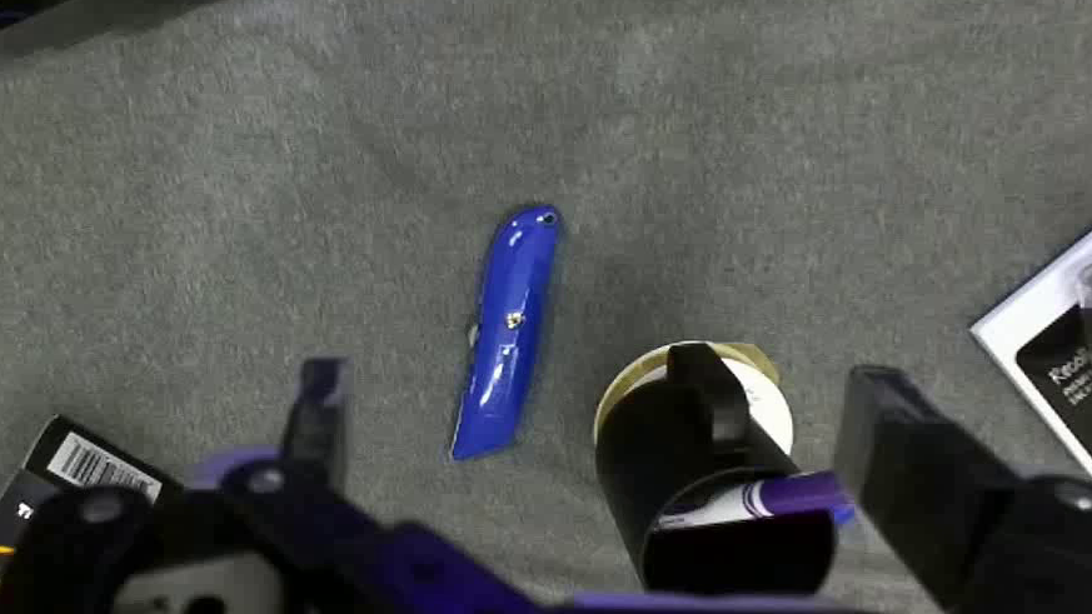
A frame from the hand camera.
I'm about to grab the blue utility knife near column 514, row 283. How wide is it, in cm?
roughly 3.2 cm

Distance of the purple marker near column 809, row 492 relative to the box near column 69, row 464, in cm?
roughly 33.1 cm

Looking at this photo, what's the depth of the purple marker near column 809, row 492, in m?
roughly 0.342 m

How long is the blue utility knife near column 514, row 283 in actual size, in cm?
roughly 13.0 cm

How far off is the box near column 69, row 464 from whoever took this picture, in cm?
roughly 44.2 cm

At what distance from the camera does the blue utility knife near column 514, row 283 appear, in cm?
roughly 45.2 cm

